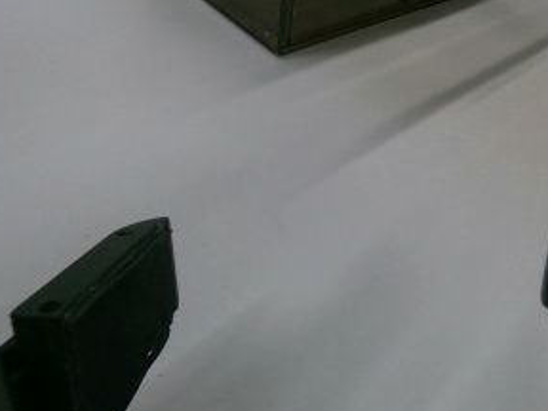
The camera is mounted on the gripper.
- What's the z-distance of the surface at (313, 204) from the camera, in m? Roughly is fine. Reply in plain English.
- 0.17 meters.
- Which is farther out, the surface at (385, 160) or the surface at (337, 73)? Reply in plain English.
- Farther: the surface at (337, 73)
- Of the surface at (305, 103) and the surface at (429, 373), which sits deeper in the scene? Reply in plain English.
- The surface at (305, 103) is deeper.
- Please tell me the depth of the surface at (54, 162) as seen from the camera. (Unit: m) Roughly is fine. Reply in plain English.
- Close to 0.17 meters.
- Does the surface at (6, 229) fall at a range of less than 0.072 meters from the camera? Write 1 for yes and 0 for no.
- 0
